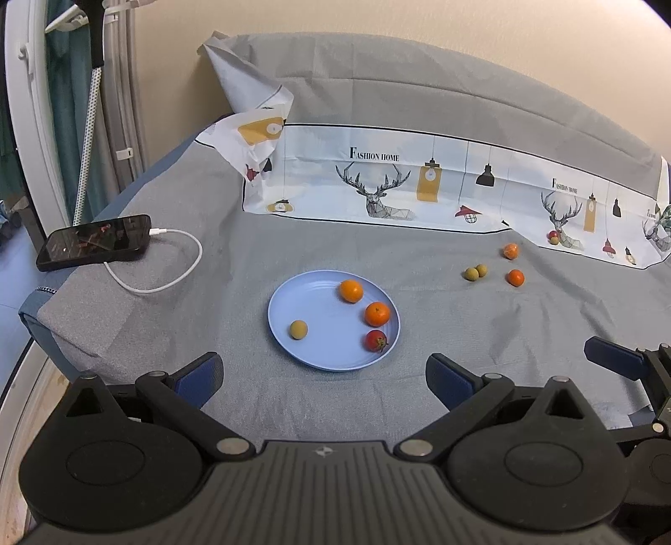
**Question:** Could you estimate how far the point at (451, 334) is from the camera?
**Answer:** About 47.1 cm.

**Question:** farther from camera: the point at (410, 191) than the point at (347, 266)? Reply YES or NO.
**Answer:** YES.

**Question:** Does the gap between the lens and the point at (524, 379) exceed 27 cm? Reply YES or NO.
**Answer:** YES.

**Question:** Compare the depth of the point at (569, 376) and the point at (98, 401). Which is farther?
**Answer:** The point at (569, 376).

**Question:** Is it more than 2.3 cm from the camera to the point at (356, 458)? Reply YES or NO.
**Answer:** YES.

